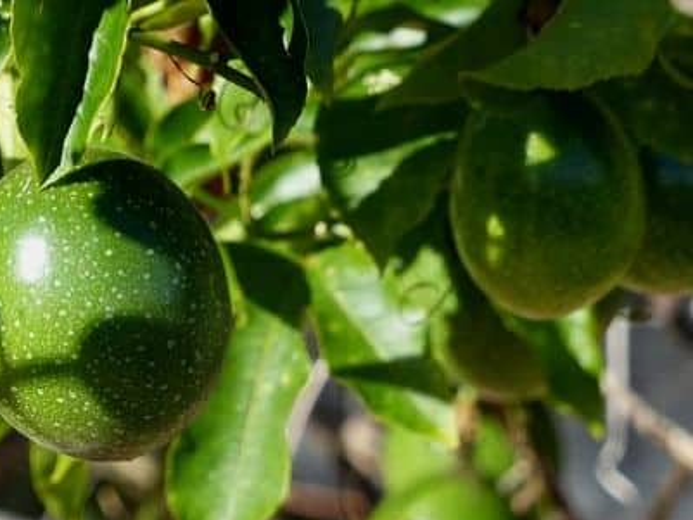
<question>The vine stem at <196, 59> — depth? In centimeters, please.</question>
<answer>51.9</answer>
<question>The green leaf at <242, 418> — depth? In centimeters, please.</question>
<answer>65.5</answer>
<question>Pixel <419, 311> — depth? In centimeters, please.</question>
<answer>64.2</answer>
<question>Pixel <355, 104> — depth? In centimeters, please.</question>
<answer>60.6</answer>
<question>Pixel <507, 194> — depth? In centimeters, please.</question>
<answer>57.4</answer>
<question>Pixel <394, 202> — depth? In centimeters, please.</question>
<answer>59.0</answer>
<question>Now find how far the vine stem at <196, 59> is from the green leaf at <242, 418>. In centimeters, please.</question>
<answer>15.5</answer>
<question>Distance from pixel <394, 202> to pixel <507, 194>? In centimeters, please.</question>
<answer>2.8</answer>
